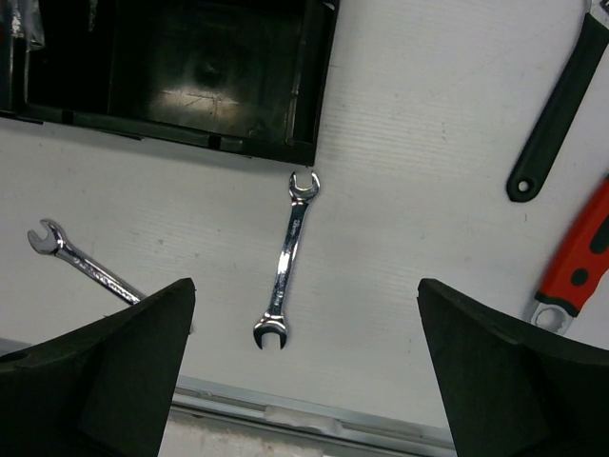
> If the red-handled adjustable wrench at (576, 270) stays put, which way does the silver open-end wrench at (271, 323) go to reach it, right or left?
right
> If the gripper were moved 6 inches forward, would its fingertips pass beyond the silver open-end wrench at (271, 323)?
yep
